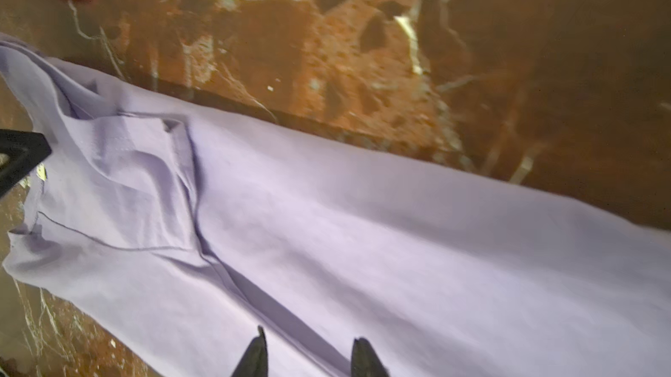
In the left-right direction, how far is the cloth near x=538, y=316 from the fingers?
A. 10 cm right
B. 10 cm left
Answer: A. 10 cm right
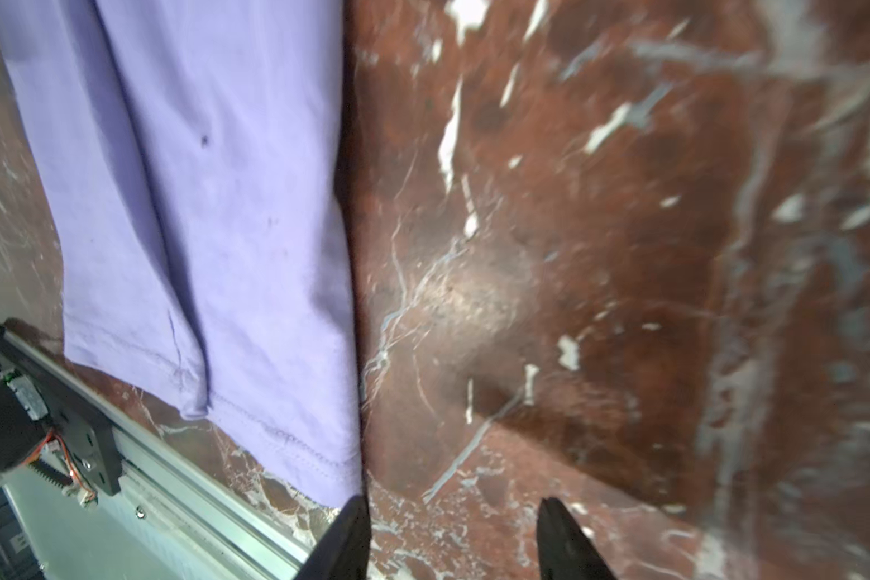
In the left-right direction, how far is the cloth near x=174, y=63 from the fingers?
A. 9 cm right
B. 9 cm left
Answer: B. 9 cm left
